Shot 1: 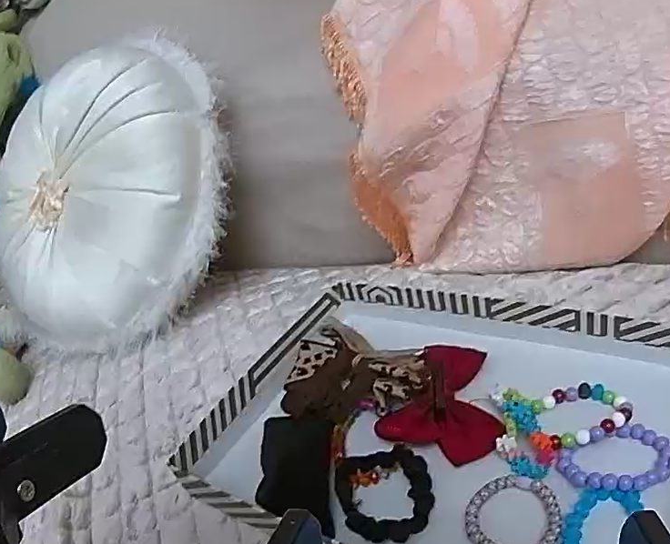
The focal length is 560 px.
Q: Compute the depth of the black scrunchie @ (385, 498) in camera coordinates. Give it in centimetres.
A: 32.4 centimetres
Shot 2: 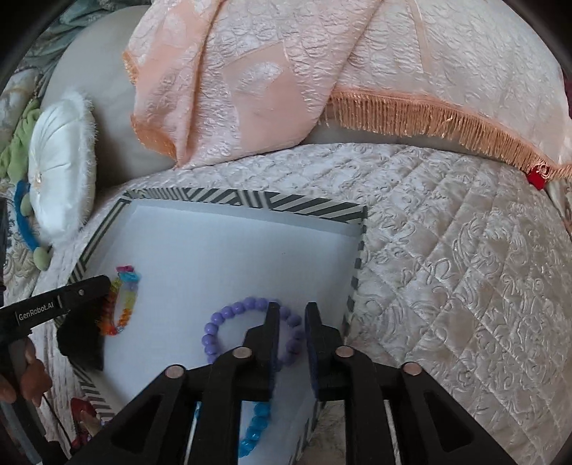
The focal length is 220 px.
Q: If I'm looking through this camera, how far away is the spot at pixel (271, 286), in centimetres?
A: 16.4 centimetres
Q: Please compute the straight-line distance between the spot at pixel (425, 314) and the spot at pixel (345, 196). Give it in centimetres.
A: 13.0 centimetres
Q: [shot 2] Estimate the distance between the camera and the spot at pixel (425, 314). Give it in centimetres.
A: 12.9 centimetres
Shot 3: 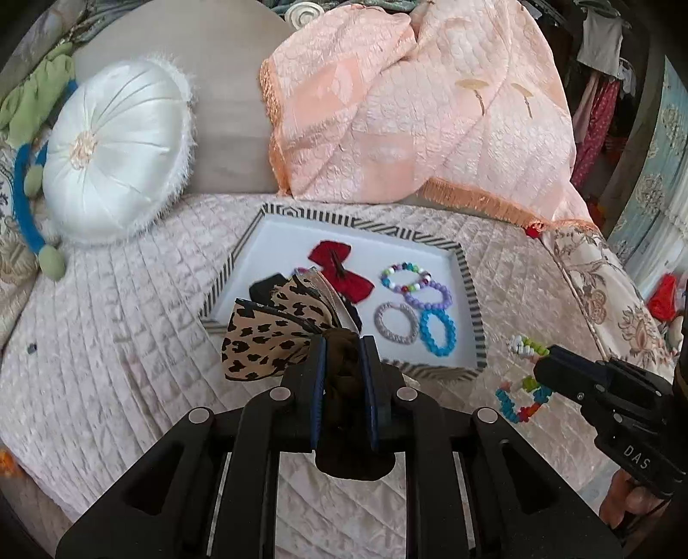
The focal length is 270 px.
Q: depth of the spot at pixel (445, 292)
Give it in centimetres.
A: 36.5 centimetres
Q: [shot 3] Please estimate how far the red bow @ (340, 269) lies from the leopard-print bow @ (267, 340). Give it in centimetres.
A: 21.9 centimetres
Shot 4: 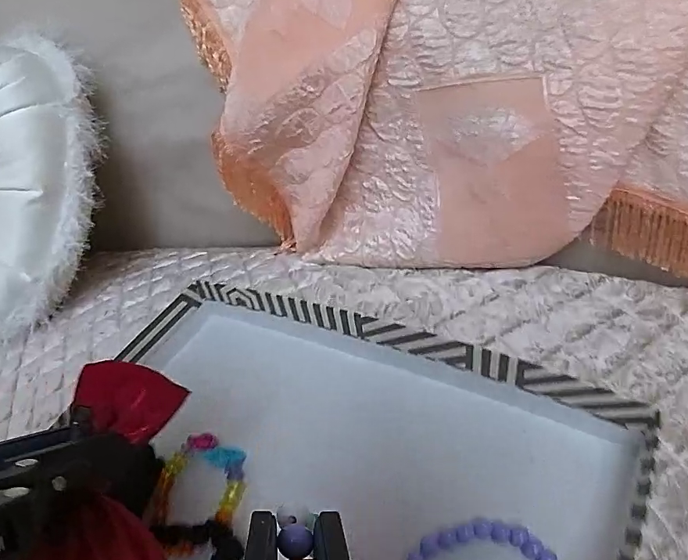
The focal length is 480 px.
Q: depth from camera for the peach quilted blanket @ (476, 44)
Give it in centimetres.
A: 30.0 centimetres
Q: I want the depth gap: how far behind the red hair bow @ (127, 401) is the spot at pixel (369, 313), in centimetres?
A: 17.1 centimetres
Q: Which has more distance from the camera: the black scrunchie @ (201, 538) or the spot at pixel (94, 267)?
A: The spot at pixel (94, 267)
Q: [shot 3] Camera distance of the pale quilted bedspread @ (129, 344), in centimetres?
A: 24.7 centimetres
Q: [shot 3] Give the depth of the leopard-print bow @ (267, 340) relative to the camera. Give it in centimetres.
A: 13.7 centimetres
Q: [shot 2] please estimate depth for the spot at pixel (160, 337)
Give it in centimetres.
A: 15.7 centimetres
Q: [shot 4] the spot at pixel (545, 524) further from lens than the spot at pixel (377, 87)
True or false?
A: False
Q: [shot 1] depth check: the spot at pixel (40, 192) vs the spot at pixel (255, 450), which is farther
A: The spot at pixel (40, 192)
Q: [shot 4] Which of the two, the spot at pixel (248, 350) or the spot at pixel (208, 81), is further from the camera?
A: The spot at pixel (208, 81)
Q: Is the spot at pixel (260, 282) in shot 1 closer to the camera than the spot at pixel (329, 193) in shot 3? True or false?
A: False
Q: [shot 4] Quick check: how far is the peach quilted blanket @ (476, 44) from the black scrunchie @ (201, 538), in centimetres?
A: 34.9 centimetres
